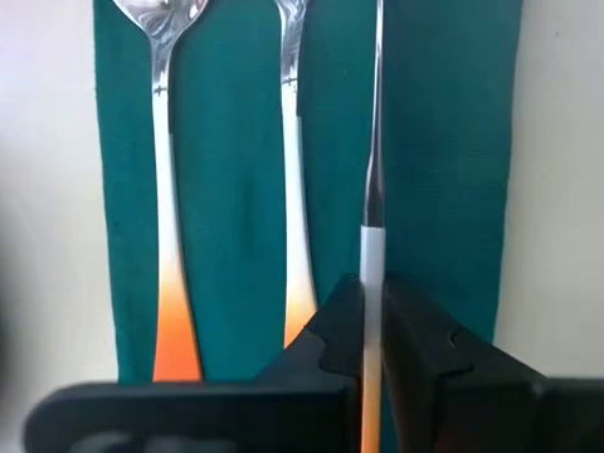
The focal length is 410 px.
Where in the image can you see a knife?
[374,151]

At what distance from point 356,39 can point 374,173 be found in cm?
3.4

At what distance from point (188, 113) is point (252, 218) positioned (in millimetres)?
36

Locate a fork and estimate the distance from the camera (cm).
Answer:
(296,189), 11.1 cm

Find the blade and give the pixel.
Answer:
(371,258)

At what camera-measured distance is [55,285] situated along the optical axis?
0.551 feet

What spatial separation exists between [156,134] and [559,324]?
0.125 meters

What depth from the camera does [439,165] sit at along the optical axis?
0.326ft

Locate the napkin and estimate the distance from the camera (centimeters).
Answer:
(237, 189), 11.9 centimeters

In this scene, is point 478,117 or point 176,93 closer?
point 478,117

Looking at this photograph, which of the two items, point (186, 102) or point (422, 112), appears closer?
point (422, 112)

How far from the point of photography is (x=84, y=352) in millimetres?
168

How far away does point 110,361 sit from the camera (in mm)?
164

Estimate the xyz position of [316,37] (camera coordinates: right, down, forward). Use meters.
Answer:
(0.004, -0.048, 0.104)

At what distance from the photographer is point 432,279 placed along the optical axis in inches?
4.07

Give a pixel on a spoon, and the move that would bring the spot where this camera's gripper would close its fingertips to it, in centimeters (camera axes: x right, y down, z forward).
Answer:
(165,189), offset (-6.0, -3.0, 1.9)

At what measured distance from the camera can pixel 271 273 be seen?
11.9 cm

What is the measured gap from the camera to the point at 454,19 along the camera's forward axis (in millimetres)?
94

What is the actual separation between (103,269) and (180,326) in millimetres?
47

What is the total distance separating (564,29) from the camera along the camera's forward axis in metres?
0.089

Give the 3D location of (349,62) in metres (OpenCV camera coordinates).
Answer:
(0.012, -0.042, 0.103)

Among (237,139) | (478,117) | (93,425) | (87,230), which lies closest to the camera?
(93,425)
